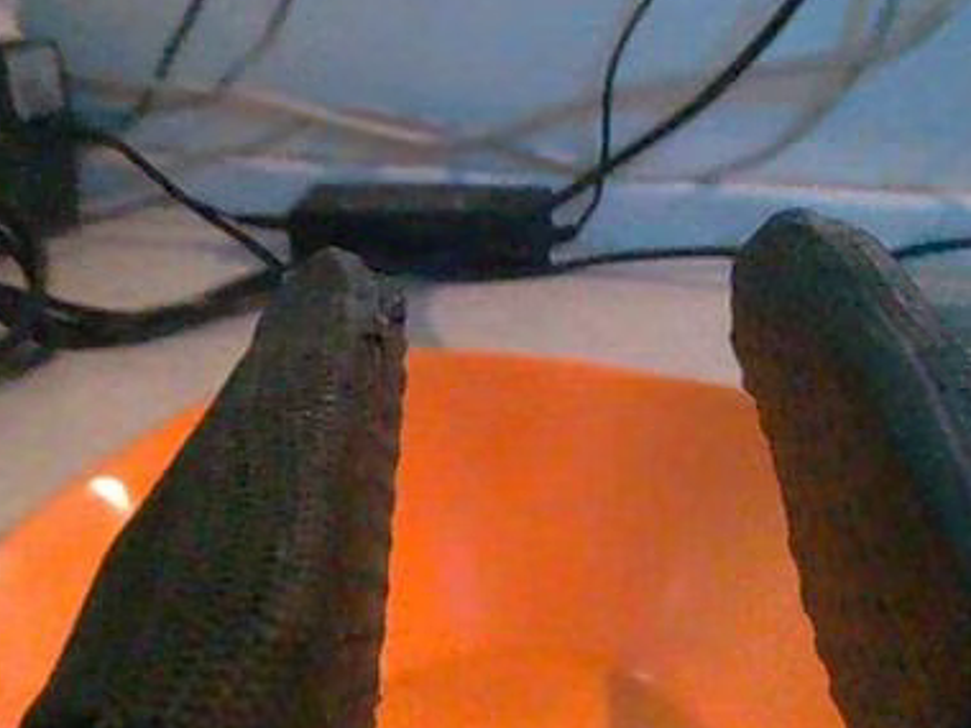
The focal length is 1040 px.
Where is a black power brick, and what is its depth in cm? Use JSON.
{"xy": [402, 226], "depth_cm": 51.2}
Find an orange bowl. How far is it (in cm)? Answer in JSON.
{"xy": [601, 670], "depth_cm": 22.9}
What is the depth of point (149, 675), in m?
0.056
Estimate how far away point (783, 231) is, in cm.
10.2
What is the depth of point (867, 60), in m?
0.492
